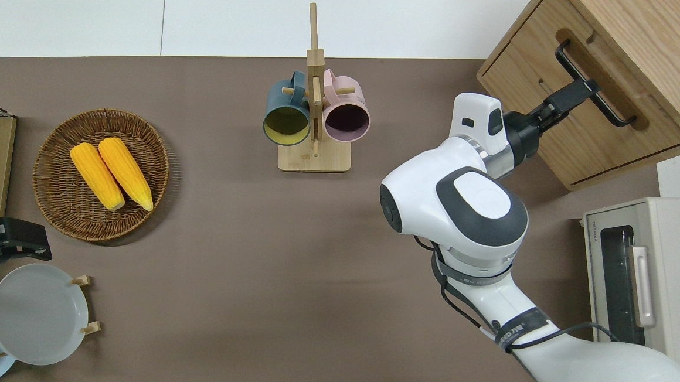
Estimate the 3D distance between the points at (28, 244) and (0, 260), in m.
0.035
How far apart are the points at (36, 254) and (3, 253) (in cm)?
4.0
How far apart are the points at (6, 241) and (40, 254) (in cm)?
8.1
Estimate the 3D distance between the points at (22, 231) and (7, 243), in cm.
2.0
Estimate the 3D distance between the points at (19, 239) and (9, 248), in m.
0.039
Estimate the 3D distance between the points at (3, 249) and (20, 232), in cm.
3.3
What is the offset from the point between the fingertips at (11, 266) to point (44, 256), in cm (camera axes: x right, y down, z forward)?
4.8, -1.4, -0.9
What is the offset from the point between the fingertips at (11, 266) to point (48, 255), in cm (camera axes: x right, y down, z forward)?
5.0, -1.5, -0.4
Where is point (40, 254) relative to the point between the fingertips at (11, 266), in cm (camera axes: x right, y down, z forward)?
4.8, -1.7, -1.5
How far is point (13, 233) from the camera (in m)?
0.434
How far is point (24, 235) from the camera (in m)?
0.448
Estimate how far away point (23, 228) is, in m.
0.452
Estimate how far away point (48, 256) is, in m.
0.517
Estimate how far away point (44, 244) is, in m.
0.475
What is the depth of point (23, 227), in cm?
45.4
